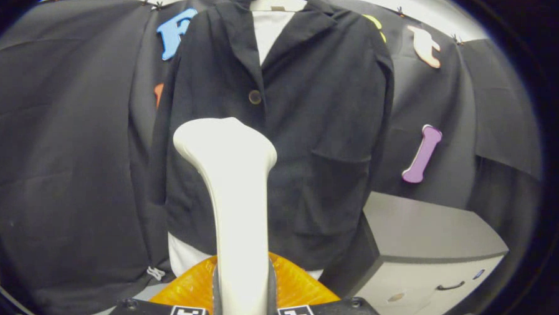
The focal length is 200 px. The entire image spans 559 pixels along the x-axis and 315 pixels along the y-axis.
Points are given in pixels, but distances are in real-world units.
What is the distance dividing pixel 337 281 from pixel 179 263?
1.065ft

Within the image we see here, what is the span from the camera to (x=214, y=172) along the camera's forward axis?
5.19 inches

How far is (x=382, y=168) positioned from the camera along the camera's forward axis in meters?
0.76

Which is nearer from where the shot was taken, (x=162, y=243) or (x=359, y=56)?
(x=359, y=56)

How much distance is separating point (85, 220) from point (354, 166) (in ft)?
3.71

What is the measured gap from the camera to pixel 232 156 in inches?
5.48

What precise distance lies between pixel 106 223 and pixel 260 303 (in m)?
1.11

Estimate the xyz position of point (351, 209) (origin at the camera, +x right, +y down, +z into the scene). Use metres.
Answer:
(0.117, 0.090, 0.304)

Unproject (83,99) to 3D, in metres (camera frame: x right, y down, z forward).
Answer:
(-0.803, -0.330, 0.529)

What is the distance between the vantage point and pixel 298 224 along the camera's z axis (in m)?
0.31

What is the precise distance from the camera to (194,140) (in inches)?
5.62

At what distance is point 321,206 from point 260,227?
19.8 centimetres

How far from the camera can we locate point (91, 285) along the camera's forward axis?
0.57m

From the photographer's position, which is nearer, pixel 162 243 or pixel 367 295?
pixel 367 295

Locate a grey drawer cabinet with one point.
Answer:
(429, 259)

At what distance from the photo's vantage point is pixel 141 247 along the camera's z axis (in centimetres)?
91.6

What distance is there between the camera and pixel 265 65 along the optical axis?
0.959 ft

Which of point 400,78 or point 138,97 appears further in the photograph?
point 138,97
